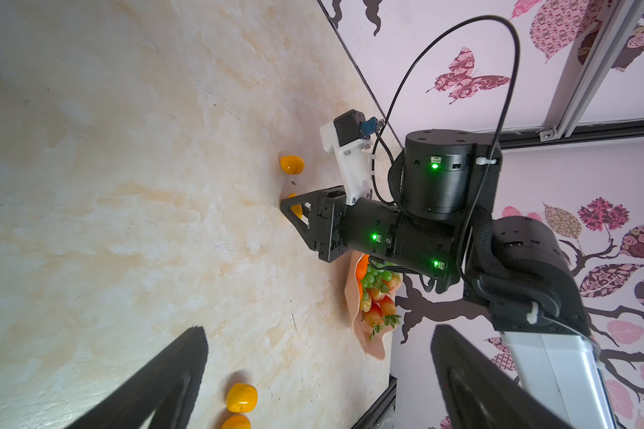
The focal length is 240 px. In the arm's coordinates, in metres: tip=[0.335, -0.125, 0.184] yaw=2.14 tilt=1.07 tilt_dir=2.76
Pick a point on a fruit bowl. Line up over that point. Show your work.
Fruit bowl: at (374, 351)
Going straight down, the gripper lands at: (138, 283)
Gap right in the image ≈ 0.379 m
Gap up in the image ≈ -0.188 m
Image right, in the arm's axes = (cos(yaw), sin(yaw)) = (cos(2.14), sin(2.14)) = (-0.539, 0.842)
Image up, in the arm's axes = (-sin(yaw), cos(yaw)) = (-0.842, -0.539)
Move = gap right × image right + gap up × image up = 0.379 × (-0.539, 0.842) + (-0.188) × (-0.842, -0.539) = (-0.046, 0.420) m
New position = tip + move = (0.335, -0.125) + (-0.046, 0.420) = (0.289, 0.295) m
Length of the move = √((-0.046)² + 0.420²) = 0.423 m
Lined up before moving (within 0.02 m)? 0.423 ≥ 0.02, so no
